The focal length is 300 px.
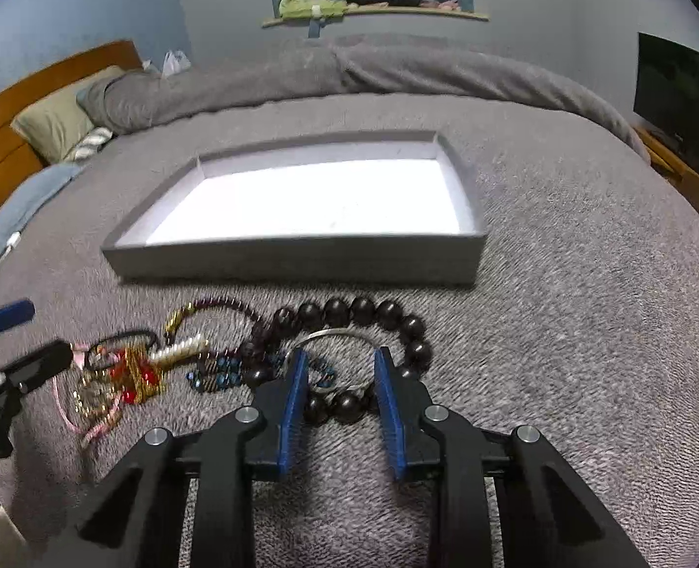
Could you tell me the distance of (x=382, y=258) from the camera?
0.557 ft

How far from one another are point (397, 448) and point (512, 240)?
0.601 feet

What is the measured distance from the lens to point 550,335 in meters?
0.14

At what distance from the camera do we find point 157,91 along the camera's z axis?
31.01 inches

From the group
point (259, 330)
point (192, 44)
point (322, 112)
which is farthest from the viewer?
point (192, 44)

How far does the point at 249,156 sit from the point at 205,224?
4.44 inches

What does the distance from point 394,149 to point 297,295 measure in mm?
207

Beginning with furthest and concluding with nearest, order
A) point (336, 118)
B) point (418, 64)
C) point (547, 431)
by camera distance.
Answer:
1. point (418, 64)
2. point (336, 118)
3. point (547, 431)

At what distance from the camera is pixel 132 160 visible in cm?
53.0

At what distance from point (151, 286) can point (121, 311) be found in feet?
0.11

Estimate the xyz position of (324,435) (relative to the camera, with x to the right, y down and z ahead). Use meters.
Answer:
(-0.011, 0.067, 0.122)

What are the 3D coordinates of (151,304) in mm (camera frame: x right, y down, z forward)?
(-146, 15, 189)

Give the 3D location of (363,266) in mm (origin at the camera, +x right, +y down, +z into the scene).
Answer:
(8, -10, 175)

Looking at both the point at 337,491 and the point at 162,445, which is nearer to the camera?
the point at 162,445

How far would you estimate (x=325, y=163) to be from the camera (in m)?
0.32

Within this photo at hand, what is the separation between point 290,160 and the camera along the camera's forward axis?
32.2 centimetres

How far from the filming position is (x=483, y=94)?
0.54 meters

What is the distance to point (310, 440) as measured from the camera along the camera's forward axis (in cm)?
12.1

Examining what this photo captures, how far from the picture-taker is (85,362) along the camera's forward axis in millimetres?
149

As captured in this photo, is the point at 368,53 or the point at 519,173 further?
the point at 368,53

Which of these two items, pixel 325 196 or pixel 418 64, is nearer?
pixel 325 196

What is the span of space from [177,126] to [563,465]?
94.7cm

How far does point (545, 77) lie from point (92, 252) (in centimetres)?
93.7
